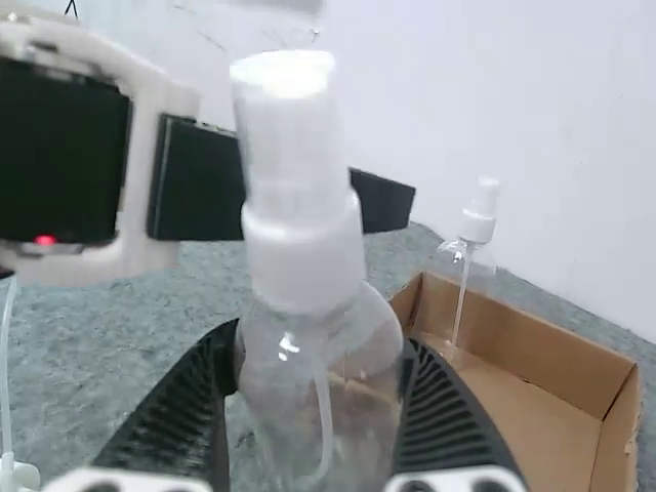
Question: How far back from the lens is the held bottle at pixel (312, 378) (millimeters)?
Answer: 106 mm

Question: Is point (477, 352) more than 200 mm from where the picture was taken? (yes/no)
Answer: Yes

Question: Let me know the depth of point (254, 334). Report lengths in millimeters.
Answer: 108 mm

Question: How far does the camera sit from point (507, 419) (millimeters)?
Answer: 387 mm

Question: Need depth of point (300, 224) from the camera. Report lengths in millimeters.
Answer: 89 mm

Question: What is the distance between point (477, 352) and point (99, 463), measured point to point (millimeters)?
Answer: 406 mm

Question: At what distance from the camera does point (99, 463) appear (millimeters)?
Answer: 79 mm

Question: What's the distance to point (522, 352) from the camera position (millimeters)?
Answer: 415 mm

